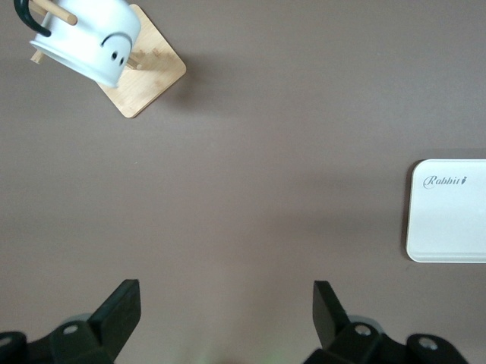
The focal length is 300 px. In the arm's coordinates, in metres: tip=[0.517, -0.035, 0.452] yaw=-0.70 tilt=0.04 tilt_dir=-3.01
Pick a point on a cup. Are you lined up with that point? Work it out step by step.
Cup: at (93, 47)
Going straight down, the gripper lands at: (246, 189)
Error right in the picture ≈ -0.150 m
Error up in the picture ≈ 0.193 m
Picture right, in the arm's axes = (cos(yaw), sin(yaw)) = (cos(-0.70), sin(-0.70)) = (0.765, -0.644)
Picture up, in the arm's axes = (-sin(yaw), cos(yaw)) = (0.644, 0.765)
Move = error right × picture right + error up × picture up = -0.150 × (0.765, -0.644) + 0.193 × (0.644, 0.765) = (0.010, 0.244) m
New position = tip + move = (0.517, -0.035) + (0.010, 0.244) = (0.527, 0.209) m
Distance to move = √(0.010² + 0.244²) = 0.244 m
Lined up (within 0.02 m)? 0.244 ≥ 0.02, so no
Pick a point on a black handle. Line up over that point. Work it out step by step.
Black handle: at (31, 24)
Going straight down, the gripper lands at: (246, 189)
Error right in the picture ≈ -0.194 m
Error up in the picture ≈ 0.207 m
Picture right, in the arm's axes = (cos(yaw), sin(yaw)) = (cos(-0.70), sin(-0.70)) = (0.765, -0.644)
Picture up, in the arm's axes = (-sin(yaw), cos(yaw)) = (0.644, 0.765)
Move = error right × picture right + error up × picture up = -0.194 × (0.765, -0.644) + 0.207 × (0.644, 0.765) = (-0.015, 0.283) m
New position = tip + move = (0.517, -0.035) + (-0.015, 0.283) = (0.502, 0.248) m
Distance to move = √((-0.015)² + 0.283²) = 0.283 m
Lined up before moving (within 0.02 m)? 0.283 ≥ 0.02, so no
